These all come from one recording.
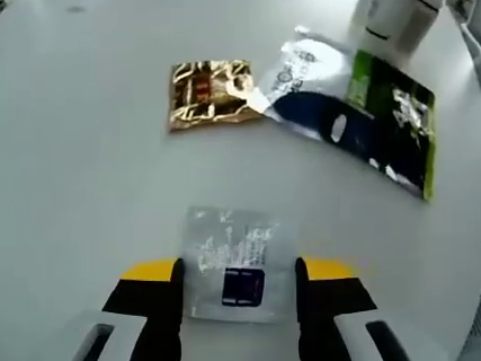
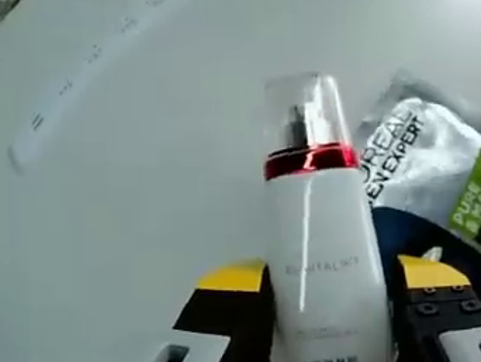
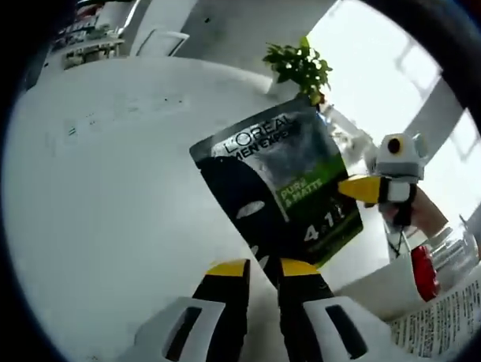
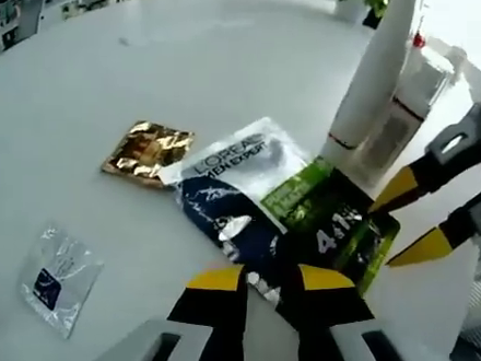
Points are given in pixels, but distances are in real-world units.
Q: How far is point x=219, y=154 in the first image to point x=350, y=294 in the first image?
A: 10.9 centimeters
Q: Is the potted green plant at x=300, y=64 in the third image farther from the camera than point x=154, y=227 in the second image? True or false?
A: True
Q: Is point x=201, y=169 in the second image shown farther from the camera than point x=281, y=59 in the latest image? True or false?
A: False
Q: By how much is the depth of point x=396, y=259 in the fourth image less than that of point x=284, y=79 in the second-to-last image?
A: 49.9 centimeters
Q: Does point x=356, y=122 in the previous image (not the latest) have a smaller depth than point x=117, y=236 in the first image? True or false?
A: False
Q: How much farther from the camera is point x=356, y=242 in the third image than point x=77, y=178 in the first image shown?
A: 9.7 centimeters
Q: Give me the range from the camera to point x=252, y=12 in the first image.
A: 20.1 centimeters
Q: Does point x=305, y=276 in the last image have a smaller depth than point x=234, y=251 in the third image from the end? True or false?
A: True
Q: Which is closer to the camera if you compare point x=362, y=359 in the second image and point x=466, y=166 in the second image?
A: Point x=362, y=359 in the second image
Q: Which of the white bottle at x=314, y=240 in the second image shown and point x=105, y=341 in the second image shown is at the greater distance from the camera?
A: Point x=105, y=341 in the second image shown
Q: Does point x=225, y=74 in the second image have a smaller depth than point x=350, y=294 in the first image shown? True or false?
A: False
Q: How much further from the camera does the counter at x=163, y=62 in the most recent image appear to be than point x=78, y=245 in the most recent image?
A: 15.2 centimeters
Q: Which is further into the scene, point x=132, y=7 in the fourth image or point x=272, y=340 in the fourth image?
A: Point x=132, y=7 in the fourth image
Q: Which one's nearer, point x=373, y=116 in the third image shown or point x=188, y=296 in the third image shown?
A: Point x=188, y=296 in the third image shown
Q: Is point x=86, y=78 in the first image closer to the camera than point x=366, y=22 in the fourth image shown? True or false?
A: True
